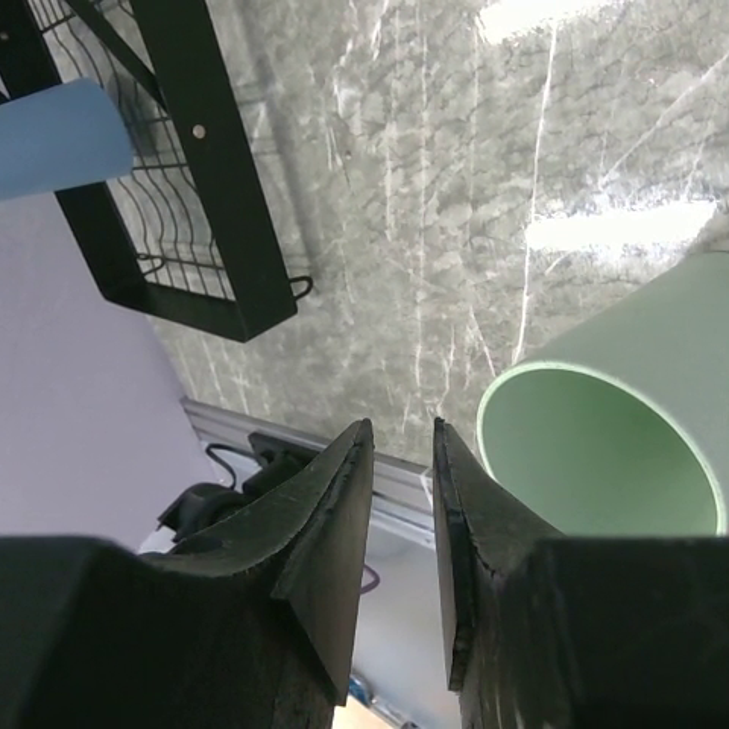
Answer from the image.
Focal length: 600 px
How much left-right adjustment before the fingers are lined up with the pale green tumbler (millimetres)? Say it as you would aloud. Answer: Right: eighty-nine millimetres
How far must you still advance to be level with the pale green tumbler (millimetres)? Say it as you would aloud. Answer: Fifty-five millimetres
